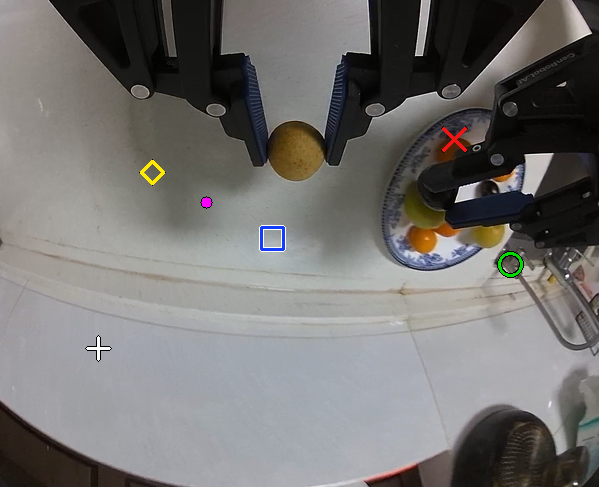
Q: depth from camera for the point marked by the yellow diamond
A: 21.0 cm.
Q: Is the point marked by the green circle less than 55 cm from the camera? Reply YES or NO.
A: YES.
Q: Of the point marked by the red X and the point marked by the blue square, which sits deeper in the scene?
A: The point marked by the blue square.
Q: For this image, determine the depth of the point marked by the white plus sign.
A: 21.3 cm.
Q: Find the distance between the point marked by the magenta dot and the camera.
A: 23.9 cm.
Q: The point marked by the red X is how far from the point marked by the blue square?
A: 21.4 cm.
